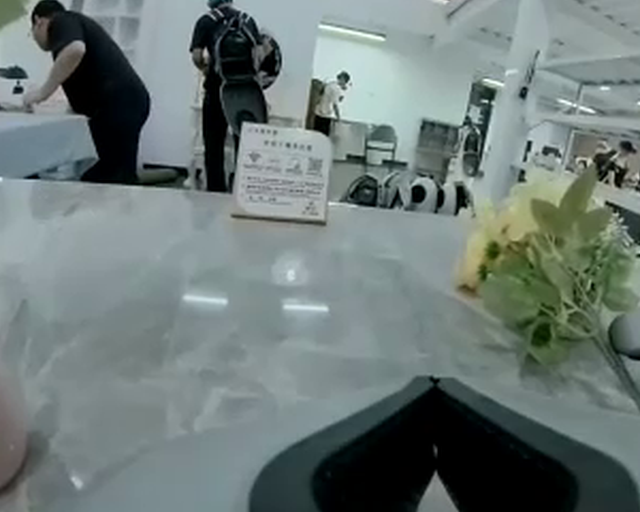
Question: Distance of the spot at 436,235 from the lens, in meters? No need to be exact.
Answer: 0.4 m

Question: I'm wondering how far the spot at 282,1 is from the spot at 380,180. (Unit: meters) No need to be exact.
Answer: 2.2 m

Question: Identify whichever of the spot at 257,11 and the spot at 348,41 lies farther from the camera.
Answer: the spot at 348,41

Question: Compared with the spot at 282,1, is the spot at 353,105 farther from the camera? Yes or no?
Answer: yes

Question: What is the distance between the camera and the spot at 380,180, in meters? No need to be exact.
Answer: 2.7 m

